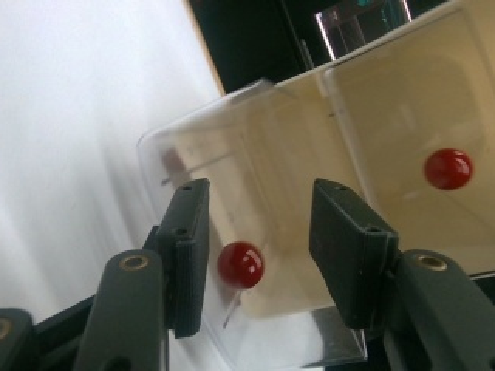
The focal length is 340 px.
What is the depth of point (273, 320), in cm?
19.9
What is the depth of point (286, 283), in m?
0.193
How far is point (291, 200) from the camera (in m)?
0.179
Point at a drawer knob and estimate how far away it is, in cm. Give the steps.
Location: (242, 263)
Endpoints: (240, 241), (240, 289)
Span in pixels = 289 − 241 = 48 px
True span ≈ 1.7 cm
Depth = focal length × true span ÷ span in pixels = 340 × 1.7 ÷ 48 = 12.0 cm
